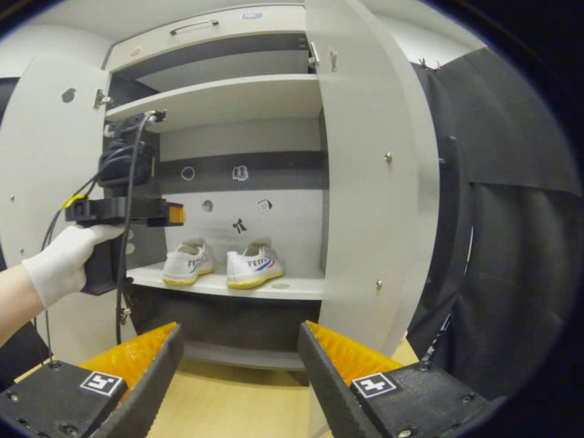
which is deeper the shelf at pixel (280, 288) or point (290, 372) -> Point (290, 372)
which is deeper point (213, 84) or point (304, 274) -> Point (304, 274)
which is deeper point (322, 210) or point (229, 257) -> Point (322, 210)
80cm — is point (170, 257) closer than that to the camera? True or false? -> True
